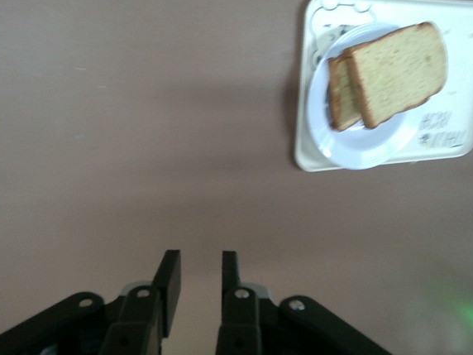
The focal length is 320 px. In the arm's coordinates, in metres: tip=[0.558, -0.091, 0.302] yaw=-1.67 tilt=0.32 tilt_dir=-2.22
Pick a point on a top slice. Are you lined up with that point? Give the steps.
Top slice: pixel (397, 69)
Going straight down, the gripper lands at: (153, 153)
Offset right in the image ~ 0.328 m
Offset up in the image ~ 0.106 m
Image right, in the arm's axes = (cos(yaw), sin(yaw)) = (cos(-1.67), sin(-1.67)) = (-0.099, -0.995)
Image up, in the arm's axes = (-sin(yaw), cos(yaw)) = (0.995, -0.099)
Move = offset right * image right + offset up * image up = 0.328 * (-0.099, -0.995) + 0.106 * (0.995, -0.099) = (0.073, -0.337) m
Goal = tip + move = (0.558, -0.091) + (0.073, -0.337) = (0.631, -0.428) m
Distance to move = sqrt(0.073**2 + (-0.337)**2) = 0.345 m
Lined up (within 0.02 m)? 0.345 >= 0.02, so no
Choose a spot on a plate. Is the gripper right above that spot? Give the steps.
Plate: pixel (359, 147)
Going straight down, the gripper lands at: (153, 153)
Offset right in the image ~ 0.335 m
Offset up in the image ~ -0.018 m
Image right, in the arm's axes = (cos(yaw), sin(yaw)) = (cos(-1.67), sin(-1.67)) = (-0.099, -0.995)
Image up, in the arm's axes = (-sin(yaw), cos(yaw)) = (0.995, -0.099)
Move = offset right * image right + offset up * image up = 0.335 * (-0.099, -0.995) + (-0.018) * (0.995, -0.099) = (-0.051, -0.332) m
Goal = tip + move = (0.558, -0.091) + (-0.051, -0.332) = (0.507, -0.423) m
Distance to move = sqrt((-0.051)**2 + (-0.332)**2) = 0.336 m
Lined up (within 0.02 m)? 0.336 >= 0.02, so no
